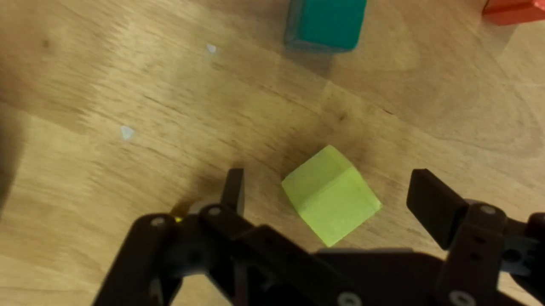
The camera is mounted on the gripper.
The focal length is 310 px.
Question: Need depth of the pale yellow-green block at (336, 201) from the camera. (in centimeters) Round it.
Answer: 14

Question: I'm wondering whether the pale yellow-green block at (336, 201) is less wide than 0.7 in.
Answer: no

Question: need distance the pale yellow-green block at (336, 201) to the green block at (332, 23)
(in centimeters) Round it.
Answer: 8

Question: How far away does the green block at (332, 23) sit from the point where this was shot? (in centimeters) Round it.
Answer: 12

